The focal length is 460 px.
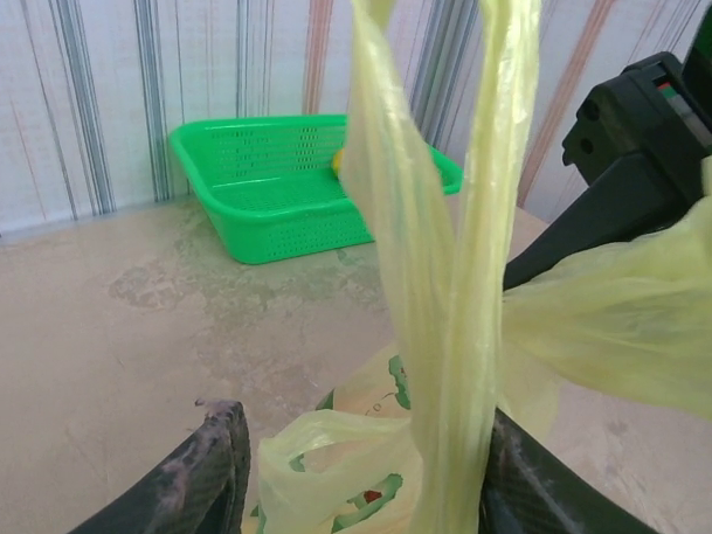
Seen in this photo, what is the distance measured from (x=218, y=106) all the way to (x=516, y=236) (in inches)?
19.71

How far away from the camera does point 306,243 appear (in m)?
0.575

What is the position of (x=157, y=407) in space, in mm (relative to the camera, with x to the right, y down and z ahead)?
(-174, 123, 394)

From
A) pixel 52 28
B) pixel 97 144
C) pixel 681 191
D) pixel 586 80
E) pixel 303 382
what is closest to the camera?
pixel 681 191

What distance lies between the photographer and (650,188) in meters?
0.136

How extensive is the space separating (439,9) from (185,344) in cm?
75.4

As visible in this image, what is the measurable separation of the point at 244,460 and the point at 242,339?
393mm

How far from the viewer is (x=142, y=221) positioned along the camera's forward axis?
599 millimetres

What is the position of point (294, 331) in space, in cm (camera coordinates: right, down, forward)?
(-6.7, 6.9, 49.2)

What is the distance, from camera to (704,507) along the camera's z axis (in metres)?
0.410

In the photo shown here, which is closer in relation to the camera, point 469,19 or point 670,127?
point 670,127

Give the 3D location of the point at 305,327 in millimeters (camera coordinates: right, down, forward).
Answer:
(-55, 67, 500)

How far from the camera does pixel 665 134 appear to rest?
0.137 metres

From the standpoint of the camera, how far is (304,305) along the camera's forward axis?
0.527 m

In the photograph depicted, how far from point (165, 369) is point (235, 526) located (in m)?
0.374

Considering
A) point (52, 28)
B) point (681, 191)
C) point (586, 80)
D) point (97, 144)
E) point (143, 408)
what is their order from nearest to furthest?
point (681, 191) → point (143, 408) → point (52, 28) → point (97, 144) → point (586, 80)

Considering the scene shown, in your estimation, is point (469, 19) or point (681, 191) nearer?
point (681, 191)

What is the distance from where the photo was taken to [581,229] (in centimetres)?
14.2

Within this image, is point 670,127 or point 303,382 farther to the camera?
point 303,382

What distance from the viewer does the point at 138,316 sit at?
1.545 feet

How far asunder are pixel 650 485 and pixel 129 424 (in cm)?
46.6

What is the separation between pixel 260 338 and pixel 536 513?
1.424 ft

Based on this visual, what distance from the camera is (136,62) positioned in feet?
1.825
